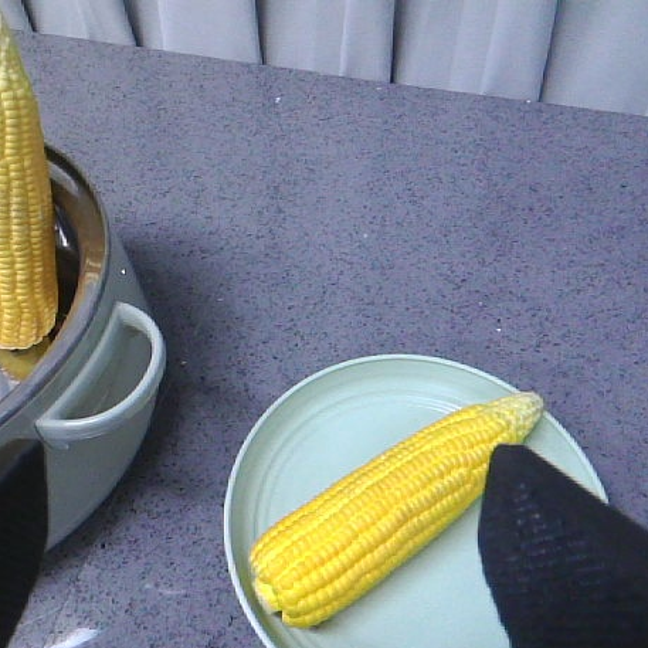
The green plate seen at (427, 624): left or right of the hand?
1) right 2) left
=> 1
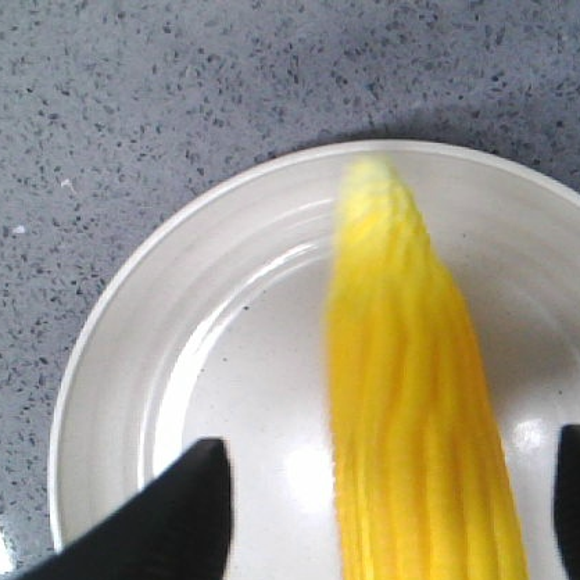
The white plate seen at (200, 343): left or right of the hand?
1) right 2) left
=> 2
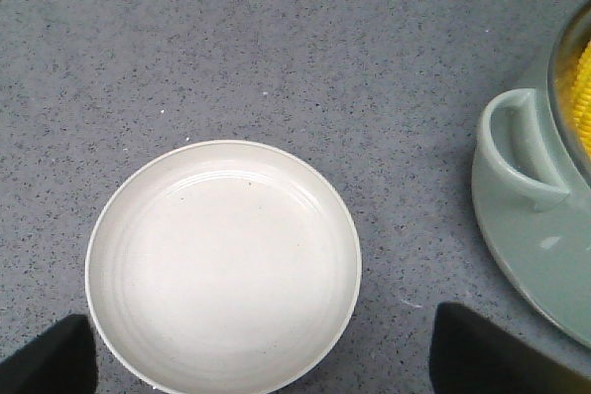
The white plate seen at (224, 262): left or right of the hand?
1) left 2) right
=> 1
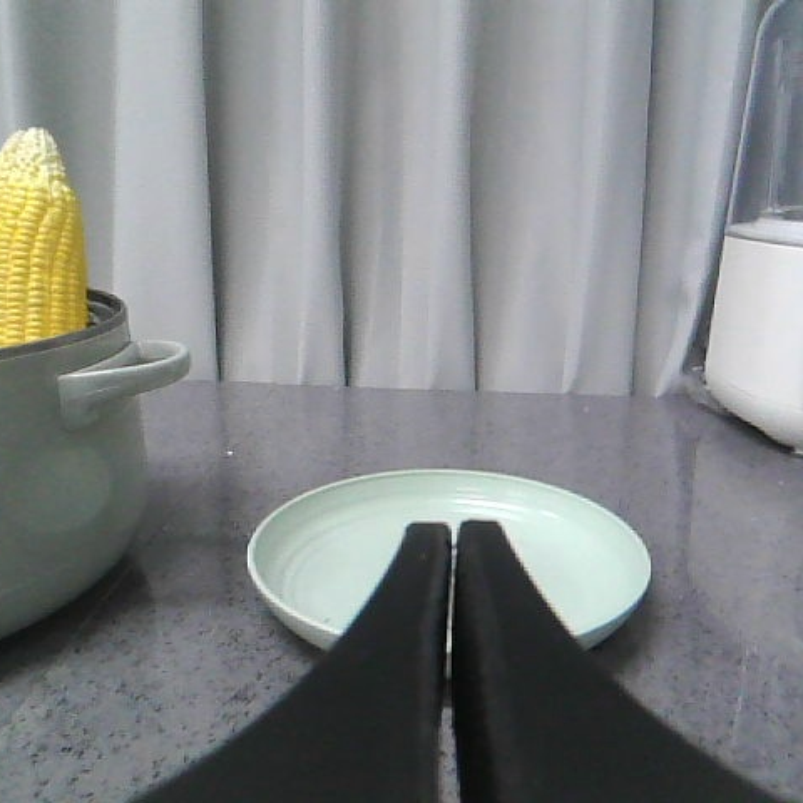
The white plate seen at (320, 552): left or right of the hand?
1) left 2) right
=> 1
